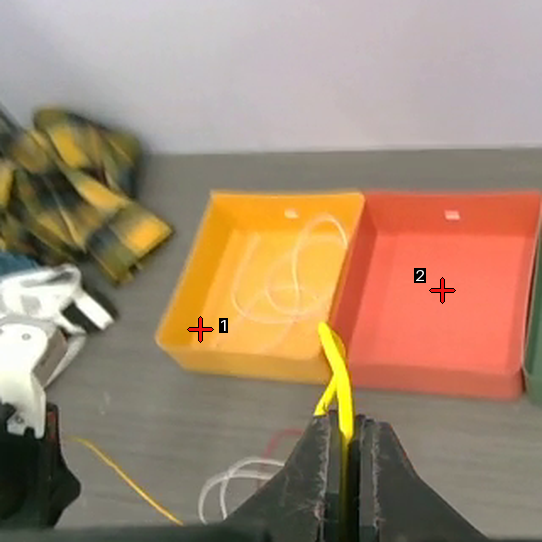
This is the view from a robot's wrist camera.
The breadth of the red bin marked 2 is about nineteen centimetres.
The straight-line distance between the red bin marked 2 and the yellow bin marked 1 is twenty-seven centimetres.
